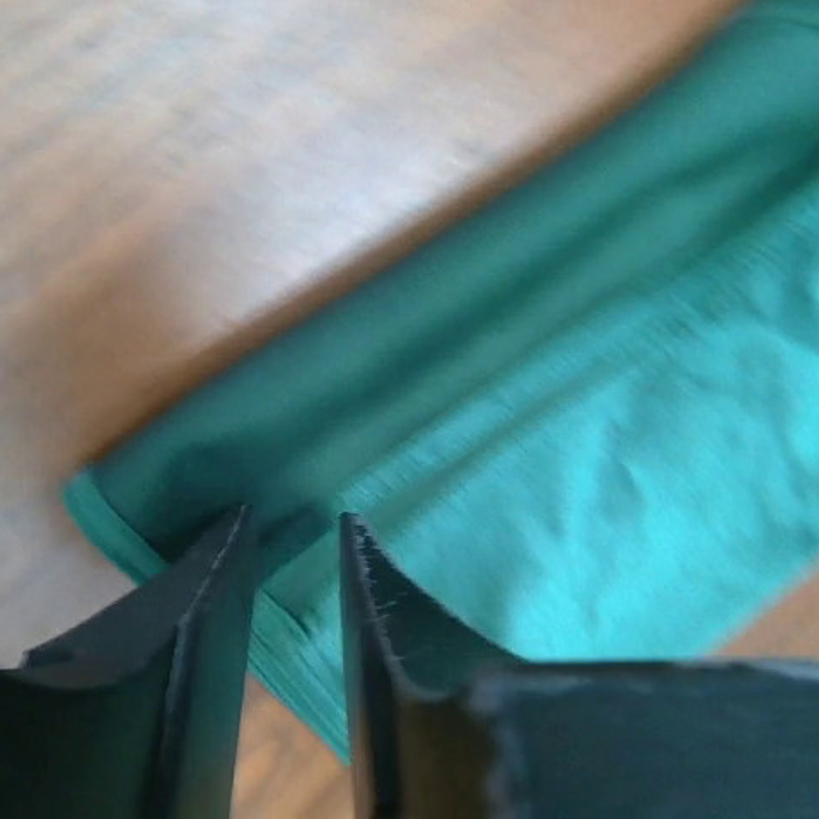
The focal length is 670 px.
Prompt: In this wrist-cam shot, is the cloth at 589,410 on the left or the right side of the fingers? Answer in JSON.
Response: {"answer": "right"}

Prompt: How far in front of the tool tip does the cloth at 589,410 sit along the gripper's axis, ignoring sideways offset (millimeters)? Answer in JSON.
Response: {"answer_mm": 42}

